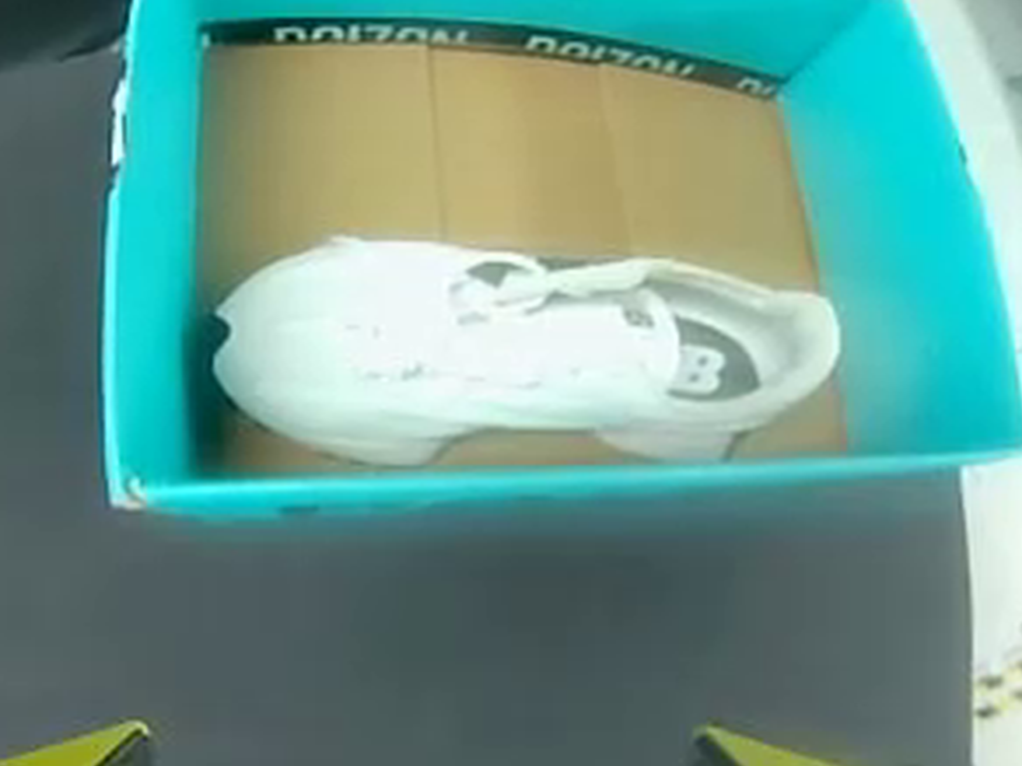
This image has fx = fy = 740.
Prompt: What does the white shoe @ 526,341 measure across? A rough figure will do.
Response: 76 millimeters

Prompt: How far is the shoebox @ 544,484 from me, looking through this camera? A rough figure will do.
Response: 232 millimeters

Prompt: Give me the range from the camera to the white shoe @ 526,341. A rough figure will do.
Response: 299 millimeters

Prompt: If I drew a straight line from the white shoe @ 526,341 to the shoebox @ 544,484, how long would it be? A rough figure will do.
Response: 89 millimeters

